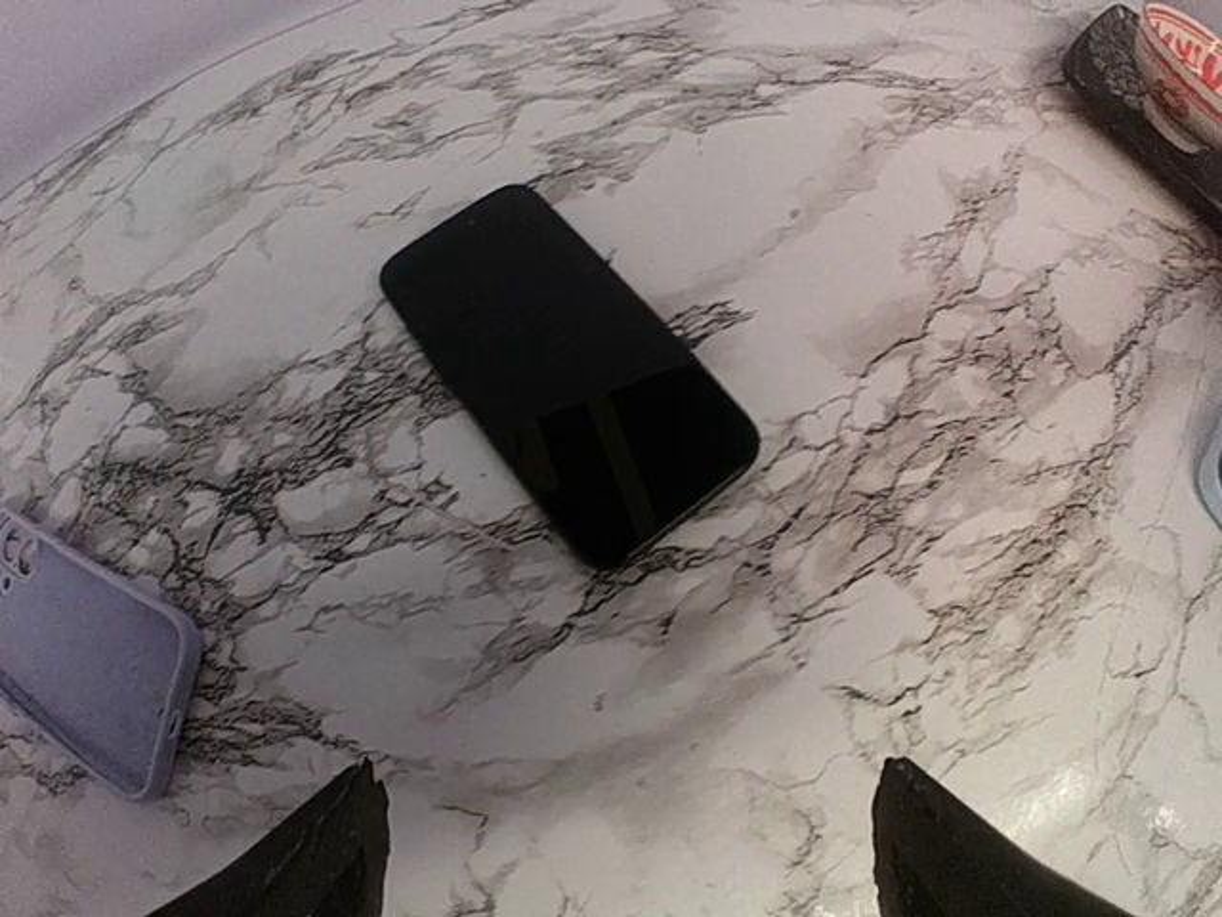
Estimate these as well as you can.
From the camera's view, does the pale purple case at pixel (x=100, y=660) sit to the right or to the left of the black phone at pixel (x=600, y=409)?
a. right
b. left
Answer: b
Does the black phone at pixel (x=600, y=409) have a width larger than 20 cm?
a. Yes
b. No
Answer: b
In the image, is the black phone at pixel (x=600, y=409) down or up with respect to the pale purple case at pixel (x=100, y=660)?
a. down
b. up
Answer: b
